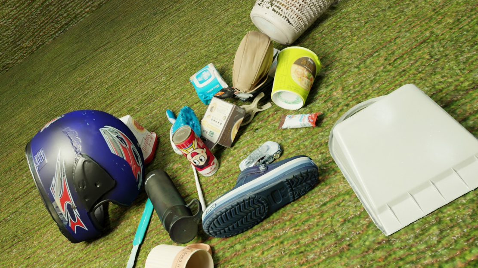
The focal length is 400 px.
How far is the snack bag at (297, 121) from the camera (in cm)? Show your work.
Edges: (278, 127), (320, 113)
Real size parallel to the image plane ≈ 10.2 cm
Size in pixels = √((320 − 278)² + (127 − 113)²) = 44 px
Distance = focal length × real size ÷ size in pixels = 400 × 10.2 ÷ 44 = 92.7 cm
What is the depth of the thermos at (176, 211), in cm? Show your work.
Edges: (152, 171), (193, 239)
Real size parallel to the image plane ≈ 17.6 cm
Size in pixels = √((193 − 152)² + (239 − 171)²) = 79 px
Distance = focal length × real size ÷ size in pixels = 400 × 17.6 ÷ 79 = 89.1 cm
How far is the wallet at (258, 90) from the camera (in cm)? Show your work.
Edges: (235, 97), (273, 77)
Real size parallel to the image plane ≈ 11.3 cm
Size in pixels = √((273 − 235)² + (97 − 77)²) = 43 px
Distance = focal length × real size ÷ size in pixels = 400 × 11.3 ÷ 43 = 105.1 cm
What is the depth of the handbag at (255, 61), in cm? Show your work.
Edges: (262, 32), (242, 92)
Real size parallel to the image plane ≈ 15.8 cm
Size in pixels = √((262 − 242)² + (92 − 32)²) = 63 px
Distance = focal length × real size ÷ size in pixels = 400 × 15.8 ÷ 63 = 100.3 cm
